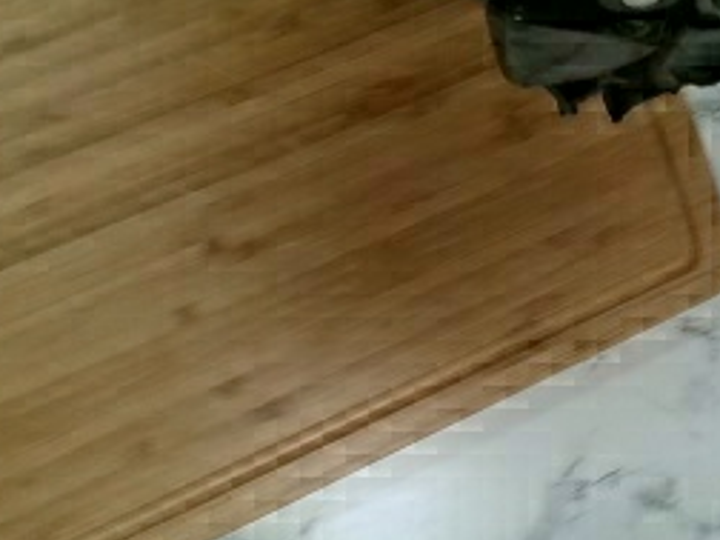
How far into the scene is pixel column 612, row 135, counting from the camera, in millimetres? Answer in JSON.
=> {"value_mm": 388}
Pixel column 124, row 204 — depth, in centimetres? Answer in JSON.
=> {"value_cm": 38.5}
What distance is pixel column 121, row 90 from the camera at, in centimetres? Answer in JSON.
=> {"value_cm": 39.5}
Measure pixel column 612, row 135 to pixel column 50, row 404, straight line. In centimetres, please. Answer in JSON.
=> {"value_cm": 26.5}
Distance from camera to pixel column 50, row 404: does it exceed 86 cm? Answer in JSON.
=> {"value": false}
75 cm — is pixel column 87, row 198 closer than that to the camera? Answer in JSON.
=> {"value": true}
